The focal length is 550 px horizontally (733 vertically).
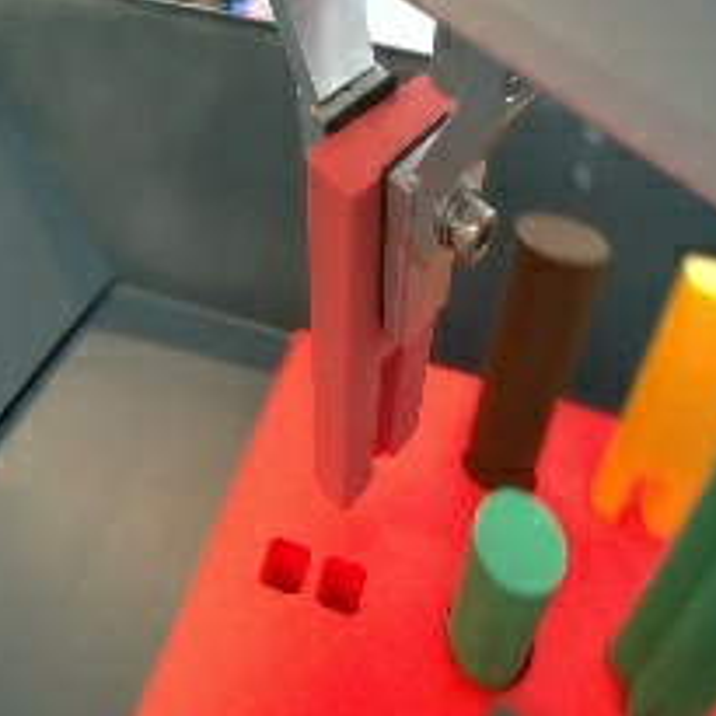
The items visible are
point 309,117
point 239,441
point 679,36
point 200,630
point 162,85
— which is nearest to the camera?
point 679,36

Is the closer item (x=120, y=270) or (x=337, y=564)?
(x=337, y=564)

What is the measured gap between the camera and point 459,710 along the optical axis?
20.1 centimetres

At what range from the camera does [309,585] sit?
0.23 meters

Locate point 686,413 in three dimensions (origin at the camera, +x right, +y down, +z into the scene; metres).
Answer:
(0.134, 0.017, 0.221)

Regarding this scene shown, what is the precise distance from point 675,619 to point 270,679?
145mm

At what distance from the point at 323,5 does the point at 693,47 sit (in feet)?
0.27

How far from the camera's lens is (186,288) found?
40.2cm

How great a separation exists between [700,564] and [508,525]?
6.0 centimetres

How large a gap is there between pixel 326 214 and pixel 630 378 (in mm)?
296

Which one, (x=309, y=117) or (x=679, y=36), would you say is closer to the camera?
(x=679, y=36)

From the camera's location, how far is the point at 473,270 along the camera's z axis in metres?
0.35

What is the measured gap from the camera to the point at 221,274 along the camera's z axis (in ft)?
1.29

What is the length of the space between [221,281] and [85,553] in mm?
169

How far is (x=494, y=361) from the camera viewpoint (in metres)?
0.23

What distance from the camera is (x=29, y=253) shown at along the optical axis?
37.0 centimetres

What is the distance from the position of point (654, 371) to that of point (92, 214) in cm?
37.3

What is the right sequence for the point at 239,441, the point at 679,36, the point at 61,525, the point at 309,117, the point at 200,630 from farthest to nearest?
the point at 239,441, the point at 61,525, the point at 200,630, the point at 309,117, the point at 679,36

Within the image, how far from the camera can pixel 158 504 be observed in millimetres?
303

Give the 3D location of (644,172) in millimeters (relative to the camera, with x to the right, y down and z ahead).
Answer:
(165, -80, 315)

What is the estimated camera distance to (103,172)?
0.39m

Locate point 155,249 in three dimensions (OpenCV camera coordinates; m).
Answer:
(-0.148, -0.059, 0.398)

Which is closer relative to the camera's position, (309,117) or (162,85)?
(309,117)
